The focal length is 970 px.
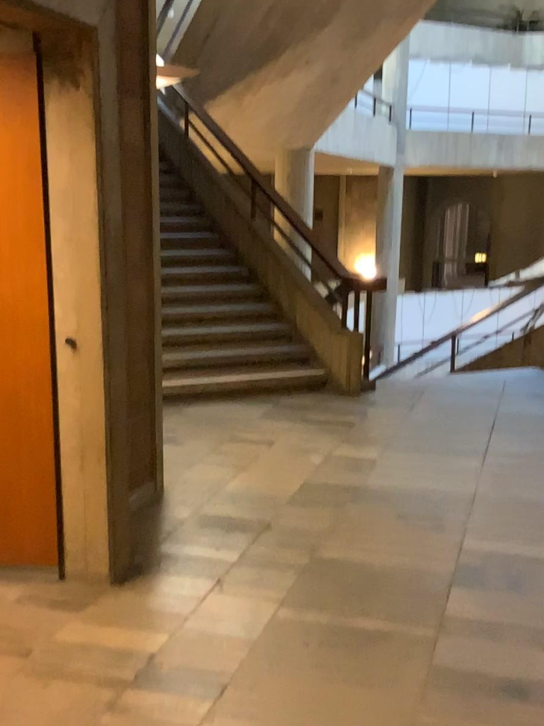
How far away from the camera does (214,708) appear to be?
9.62 feet

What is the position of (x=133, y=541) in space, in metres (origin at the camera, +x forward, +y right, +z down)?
(3.96, -0.57, 0.74)

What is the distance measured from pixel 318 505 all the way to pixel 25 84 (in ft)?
8.21

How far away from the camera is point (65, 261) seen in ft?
12.0

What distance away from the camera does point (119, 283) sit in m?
3.76

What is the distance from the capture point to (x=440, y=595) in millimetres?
3846

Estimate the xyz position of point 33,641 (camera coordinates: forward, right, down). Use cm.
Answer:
(338, -85, 99)

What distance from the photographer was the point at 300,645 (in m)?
3.39

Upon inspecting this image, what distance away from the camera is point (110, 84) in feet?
12.1

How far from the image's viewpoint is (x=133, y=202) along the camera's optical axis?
12.4ft

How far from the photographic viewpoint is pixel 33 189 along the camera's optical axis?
3.61m

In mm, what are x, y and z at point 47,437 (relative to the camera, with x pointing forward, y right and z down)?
(3732, -874, 289)

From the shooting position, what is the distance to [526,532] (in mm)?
4593
